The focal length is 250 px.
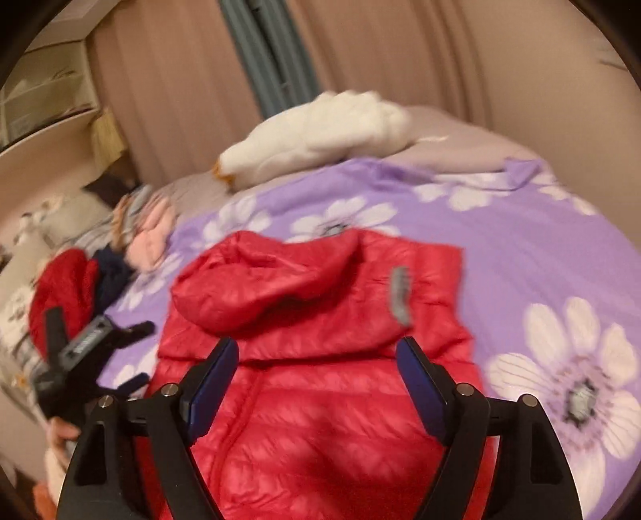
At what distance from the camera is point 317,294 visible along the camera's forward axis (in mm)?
235

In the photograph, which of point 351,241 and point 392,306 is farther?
point 351,241

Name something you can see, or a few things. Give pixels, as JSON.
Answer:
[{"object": "curtains", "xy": [180, 80]}]

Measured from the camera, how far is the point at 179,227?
2.175ft

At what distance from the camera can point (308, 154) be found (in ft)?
1.757

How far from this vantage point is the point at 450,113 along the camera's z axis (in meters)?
0.961

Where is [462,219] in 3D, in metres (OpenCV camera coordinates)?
(0.229, -0.086, 0.338)

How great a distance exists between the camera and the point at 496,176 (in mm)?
396

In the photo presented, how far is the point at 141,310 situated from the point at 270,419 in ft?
1.571

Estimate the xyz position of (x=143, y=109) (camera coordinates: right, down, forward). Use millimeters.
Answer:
(-1104, -1029, 974)

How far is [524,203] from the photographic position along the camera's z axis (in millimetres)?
309

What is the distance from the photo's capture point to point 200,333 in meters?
0.281

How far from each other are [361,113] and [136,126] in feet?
4.949

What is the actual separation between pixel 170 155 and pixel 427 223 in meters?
1.548

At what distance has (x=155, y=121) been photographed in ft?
3.434

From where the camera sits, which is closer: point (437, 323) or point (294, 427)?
point (294, 427)

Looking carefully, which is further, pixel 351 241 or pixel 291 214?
pixel 291 214

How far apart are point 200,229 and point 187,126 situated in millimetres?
985
